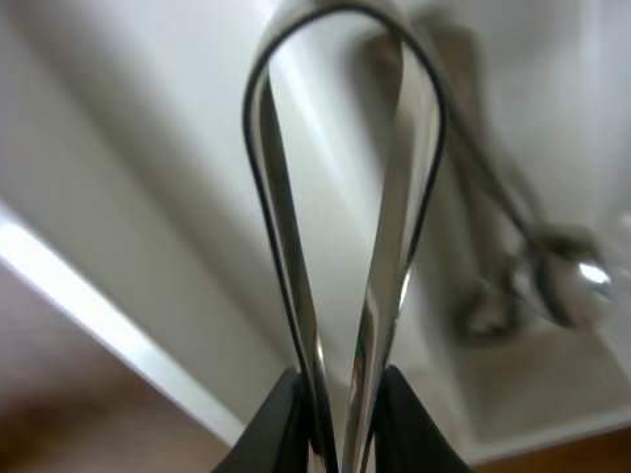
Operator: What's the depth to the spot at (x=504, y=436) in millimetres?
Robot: 237
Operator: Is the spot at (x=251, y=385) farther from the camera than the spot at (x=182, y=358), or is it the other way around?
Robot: spot at (x=251, y=385)
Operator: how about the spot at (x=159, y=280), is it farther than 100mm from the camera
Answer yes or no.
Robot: yes
